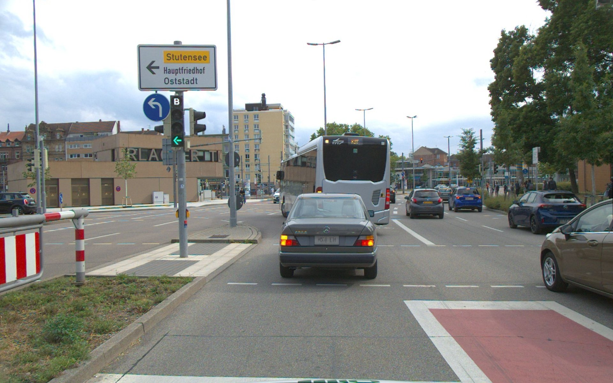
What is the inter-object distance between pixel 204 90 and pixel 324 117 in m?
29.0

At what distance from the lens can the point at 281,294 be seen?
301 inches

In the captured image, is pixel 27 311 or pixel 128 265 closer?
pixel 27 311

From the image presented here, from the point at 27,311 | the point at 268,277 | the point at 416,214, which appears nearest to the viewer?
the point at 27,311

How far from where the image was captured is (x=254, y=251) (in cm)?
1289

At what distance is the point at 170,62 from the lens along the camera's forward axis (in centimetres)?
1128

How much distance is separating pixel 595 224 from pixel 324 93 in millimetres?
33935

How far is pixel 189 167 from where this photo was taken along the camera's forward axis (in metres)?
61.8

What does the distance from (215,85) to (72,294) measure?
18.5ft

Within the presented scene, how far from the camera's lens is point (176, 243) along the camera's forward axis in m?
14.5

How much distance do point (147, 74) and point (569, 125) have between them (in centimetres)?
1616

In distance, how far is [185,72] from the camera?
37.2 ft

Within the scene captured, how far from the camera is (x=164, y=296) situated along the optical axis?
7000mm

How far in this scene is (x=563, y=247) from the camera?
24.2 ft

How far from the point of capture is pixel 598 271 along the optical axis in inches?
259

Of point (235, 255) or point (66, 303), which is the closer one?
point (66, 303)

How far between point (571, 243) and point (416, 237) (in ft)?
29.5

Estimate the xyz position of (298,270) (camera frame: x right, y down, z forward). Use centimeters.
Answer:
(-19, 121, 791)

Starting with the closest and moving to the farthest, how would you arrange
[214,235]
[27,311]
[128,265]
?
[27,311], [128,265], [214,235]

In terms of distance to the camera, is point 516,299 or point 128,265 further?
point 128,265

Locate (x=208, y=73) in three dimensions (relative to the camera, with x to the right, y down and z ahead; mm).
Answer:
(-2283, -2411, 11386)

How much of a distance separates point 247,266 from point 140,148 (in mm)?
50996

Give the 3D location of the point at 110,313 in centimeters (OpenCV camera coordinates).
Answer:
(-233, 138, 596)
